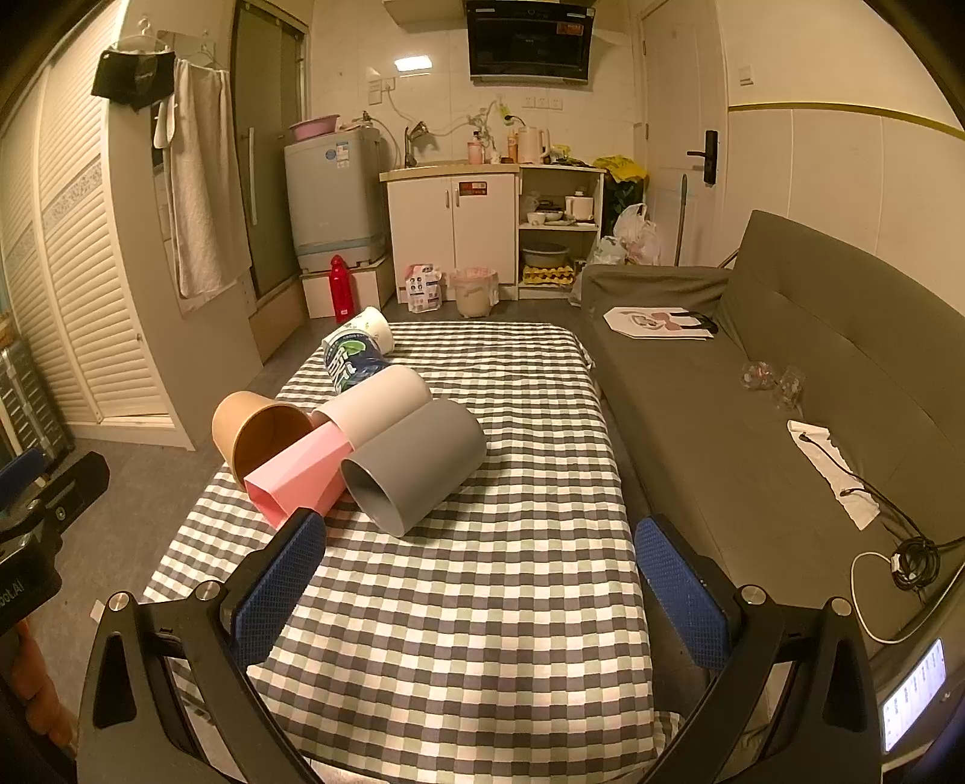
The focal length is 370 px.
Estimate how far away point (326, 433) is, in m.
0.289
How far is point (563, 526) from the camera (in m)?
0.269
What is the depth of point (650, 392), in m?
0.793
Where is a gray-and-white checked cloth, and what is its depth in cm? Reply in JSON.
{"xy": [484, 646], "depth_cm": 19.6}
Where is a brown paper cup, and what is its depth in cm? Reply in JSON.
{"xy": [259, 428], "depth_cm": 29.6}
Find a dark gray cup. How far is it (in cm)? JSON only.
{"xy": [400, 474], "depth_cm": 24.5}
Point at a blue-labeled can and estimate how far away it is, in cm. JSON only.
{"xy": [353, 357], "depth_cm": 37.3}
